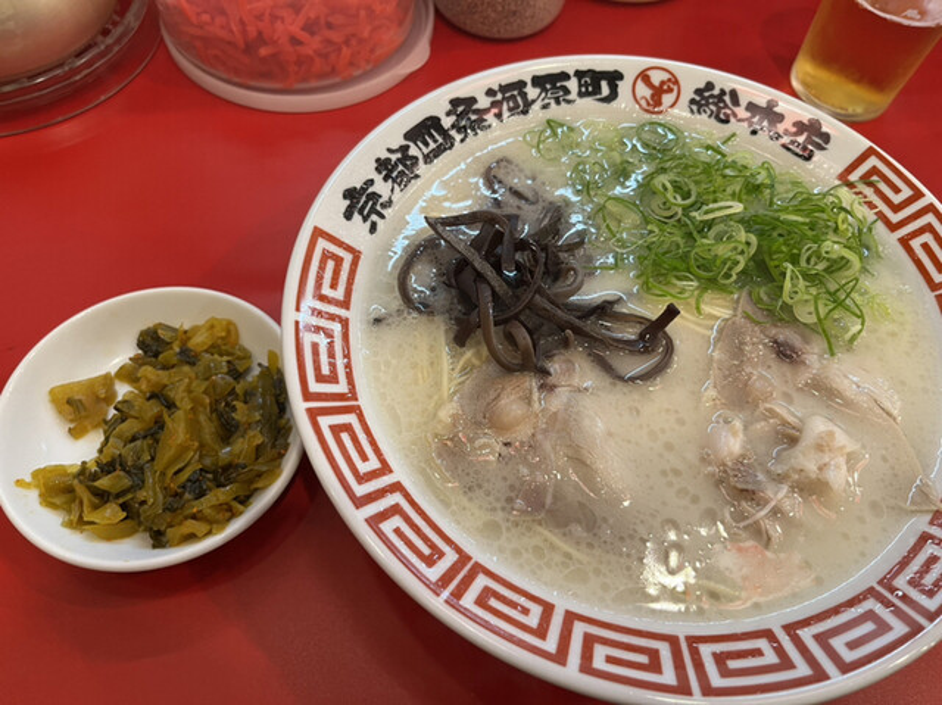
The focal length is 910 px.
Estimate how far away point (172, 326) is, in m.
0.290
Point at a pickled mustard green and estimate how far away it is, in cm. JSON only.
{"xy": [177, 439], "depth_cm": 24.7}
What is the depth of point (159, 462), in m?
0.247
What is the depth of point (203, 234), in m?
0.326
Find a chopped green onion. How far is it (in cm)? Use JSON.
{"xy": [720, 221], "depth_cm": 29.2}
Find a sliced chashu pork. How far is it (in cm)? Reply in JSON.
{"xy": [795, 426], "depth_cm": 26.1}
